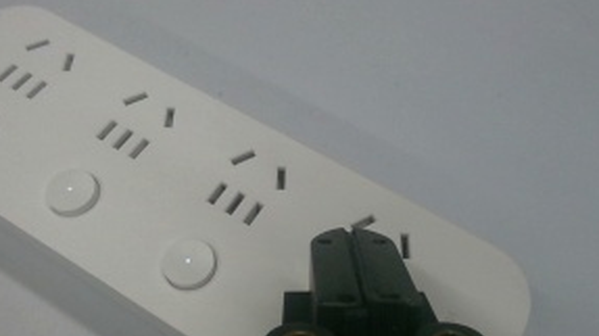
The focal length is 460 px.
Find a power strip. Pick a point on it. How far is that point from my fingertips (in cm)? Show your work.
Where the fingertips would meet: pixel (335, 264), depth ≈ 11.2 cm
Power strip: pixel (161, 188), depth ≈ 13.2 cm
Ahead = object depth − fingertip depth = 13.2 − 11.2 = 2.0 cm
Right of the fingertips ≈ -4.9 cm
Down from the fingertips ≈ -2.1 cm
Straight-line distance = √(ahead² + right² + down²) = √(2.0² + (-4.9)² + (-2.1)²) = 5.7 cm
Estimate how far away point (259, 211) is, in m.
0.132
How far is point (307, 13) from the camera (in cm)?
20.6
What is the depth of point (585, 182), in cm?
17.8
